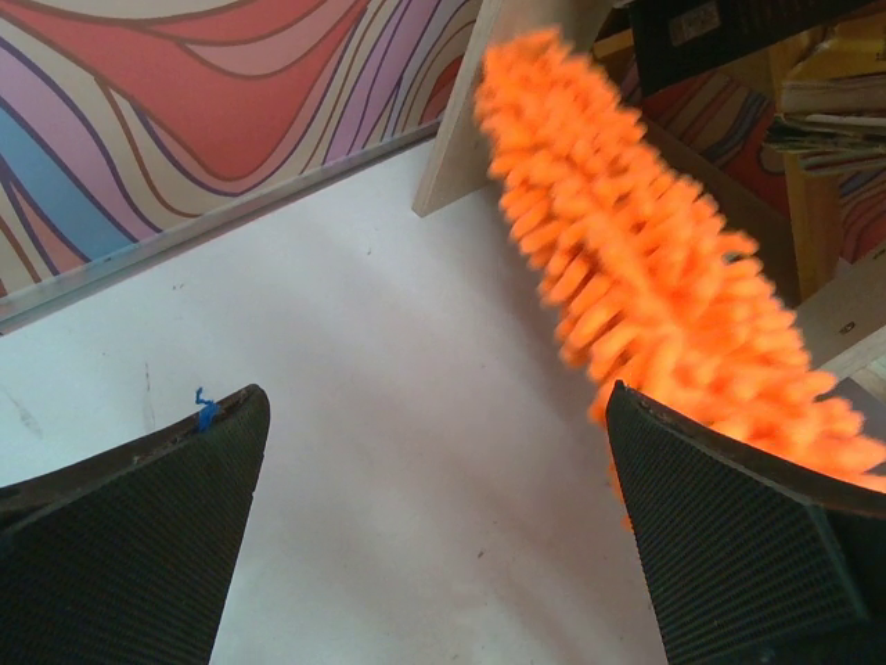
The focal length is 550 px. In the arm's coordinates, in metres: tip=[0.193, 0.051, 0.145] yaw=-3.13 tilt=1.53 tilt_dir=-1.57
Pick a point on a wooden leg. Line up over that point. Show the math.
Wooden leg: pixel (460, 158)
Going straight down, the gripper lands at: (351, 543)
Error right in the image ≈ 0.042 m
Error up in the image ≈ 0.248 m
Image right, in the arm's axes = (cos(yaw), sin(yaw)) = (cos(-3.13), sin(-3.13)) = (-1.000, -0.012)
Image up, in the arm's axes = (-sin(yaw), cos(yaw)) = (0.012, -1.000)
Move = error right * image right + error up * image up = 0.042 * (-1.000, -0.012) + 0.248 * (0.012, -1.000) = (-0.039, -0.249) m
Goal = tip + move = (0.193, 0.051) + (-0.039, -0.249) = (0.154, -0.198) m
Length of the move = sqrt((-0.039)^2 + (-0.249)^2) = 0.252 m
Lined up already (within 0.02 m)? 0.252 >= 0.02, so no
